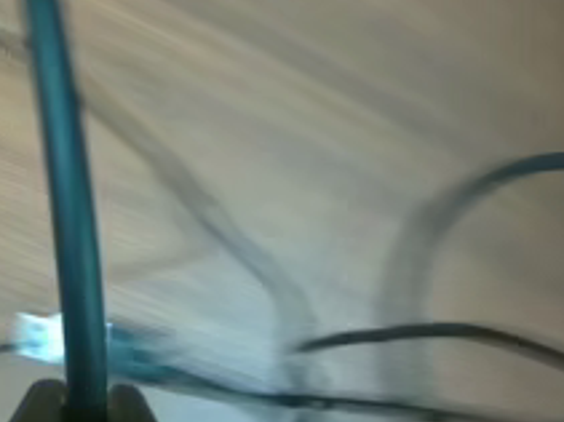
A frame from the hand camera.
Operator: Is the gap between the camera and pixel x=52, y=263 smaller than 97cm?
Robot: Yep
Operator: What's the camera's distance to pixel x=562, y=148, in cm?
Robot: 57.7cm
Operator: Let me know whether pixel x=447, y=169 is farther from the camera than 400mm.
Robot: Yep
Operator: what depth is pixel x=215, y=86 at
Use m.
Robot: 0.440m
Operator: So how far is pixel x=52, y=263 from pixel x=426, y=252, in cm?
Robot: 22.5cm
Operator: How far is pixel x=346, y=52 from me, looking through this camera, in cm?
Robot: 48.2cm
